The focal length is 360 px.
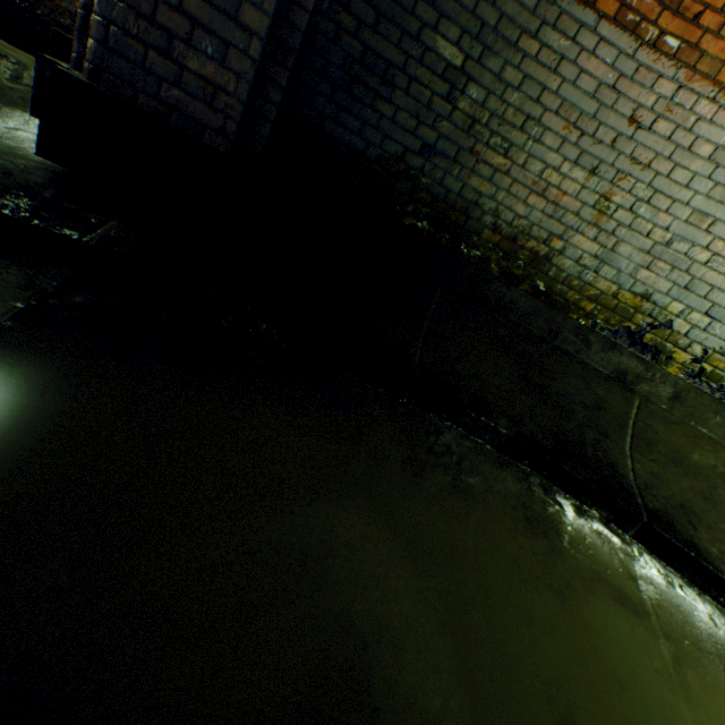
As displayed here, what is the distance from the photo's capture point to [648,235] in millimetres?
2670

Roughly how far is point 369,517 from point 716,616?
161 cm

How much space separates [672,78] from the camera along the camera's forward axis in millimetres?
2379

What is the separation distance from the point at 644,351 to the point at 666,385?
295 mm

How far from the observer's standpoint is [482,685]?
769 mm

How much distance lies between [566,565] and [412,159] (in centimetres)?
263

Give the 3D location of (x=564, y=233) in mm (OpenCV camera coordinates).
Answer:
(1557, -990, 2791)

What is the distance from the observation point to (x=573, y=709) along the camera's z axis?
0.82m

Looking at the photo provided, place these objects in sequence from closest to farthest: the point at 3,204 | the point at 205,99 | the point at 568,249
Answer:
1. the point at 3,204
2. the point at 205,99
3. the point at 568,249

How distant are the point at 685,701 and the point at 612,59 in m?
3.34

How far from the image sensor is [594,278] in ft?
9.32

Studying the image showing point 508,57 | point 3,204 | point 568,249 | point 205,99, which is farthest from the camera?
point 568,249

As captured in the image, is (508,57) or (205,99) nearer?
(205,99)

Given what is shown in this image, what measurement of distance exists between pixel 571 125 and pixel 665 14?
0.73m

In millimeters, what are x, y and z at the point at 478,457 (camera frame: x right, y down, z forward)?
(537, 437, 1676)

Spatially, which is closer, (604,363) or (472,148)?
(472,148)

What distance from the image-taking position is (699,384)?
2693 mm

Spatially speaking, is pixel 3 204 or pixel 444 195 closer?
pixel 3 204

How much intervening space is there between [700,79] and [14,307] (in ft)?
12.6

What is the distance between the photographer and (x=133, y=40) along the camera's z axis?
5.40 ft

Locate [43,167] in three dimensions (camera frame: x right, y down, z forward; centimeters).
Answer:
(-145, -89, 165)

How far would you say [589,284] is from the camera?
286cm

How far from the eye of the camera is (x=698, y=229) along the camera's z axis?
256 cm
